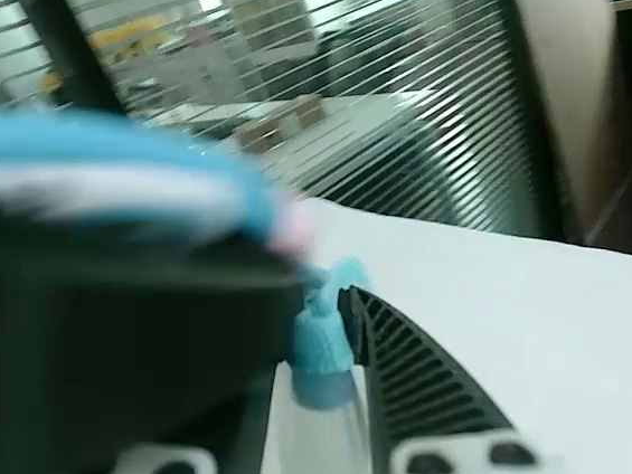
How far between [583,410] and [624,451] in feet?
0.082

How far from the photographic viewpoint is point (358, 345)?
0.379ft

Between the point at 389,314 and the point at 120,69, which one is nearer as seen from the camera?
the point at 389,314

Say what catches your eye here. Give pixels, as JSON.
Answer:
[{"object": "pouch", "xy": [109, 160]}]

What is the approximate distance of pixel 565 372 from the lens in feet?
0.873

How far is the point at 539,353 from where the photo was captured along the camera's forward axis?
278 millimetres

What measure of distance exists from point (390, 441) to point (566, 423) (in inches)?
8.20

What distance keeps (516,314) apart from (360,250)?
0.415 ft

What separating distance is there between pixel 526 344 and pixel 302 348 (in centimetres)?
20.9

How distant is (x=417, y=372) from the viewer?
0.099 metres

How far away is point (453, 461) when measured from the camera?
7.6 centimetres

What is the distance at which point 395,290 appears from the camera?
1.134ft

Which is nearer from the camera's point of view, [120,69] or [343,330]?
[343,330]

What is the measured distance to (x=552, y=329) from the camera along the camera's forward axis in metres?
0.287

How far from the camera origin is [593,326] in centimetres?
28.0

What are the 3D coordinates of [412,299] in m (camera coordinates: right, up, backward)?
(0.064, -0.042, -0.335)

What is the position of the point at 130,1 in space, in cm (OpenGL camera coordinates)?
(-23.0, 29.2, -63.5)

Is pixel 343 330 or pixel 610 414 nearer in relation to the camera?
pixel 343 330
